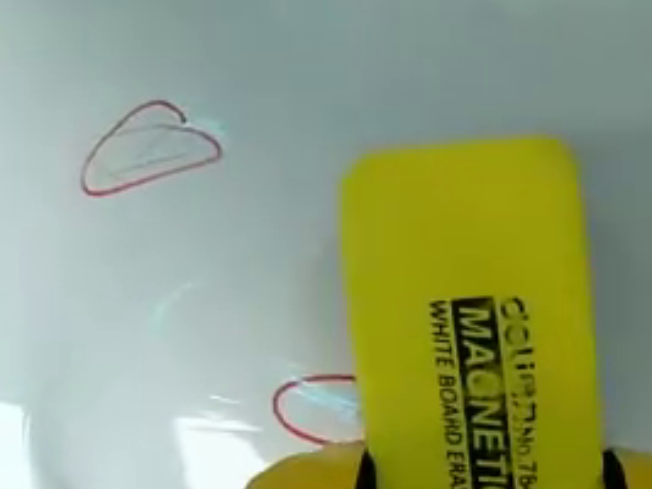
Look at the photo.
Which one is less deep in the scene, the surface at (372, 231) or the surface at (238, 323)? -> surface at (372, 231)
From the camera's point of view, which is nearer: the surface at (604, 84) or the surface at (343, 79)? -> surface at (604, 84)
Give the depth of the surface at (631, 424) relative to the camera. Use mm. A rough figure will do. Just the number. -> 106
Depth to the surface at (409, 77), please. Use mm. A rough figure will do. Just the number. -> 135
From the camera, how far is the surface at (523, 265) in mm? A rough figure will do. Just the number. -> 90
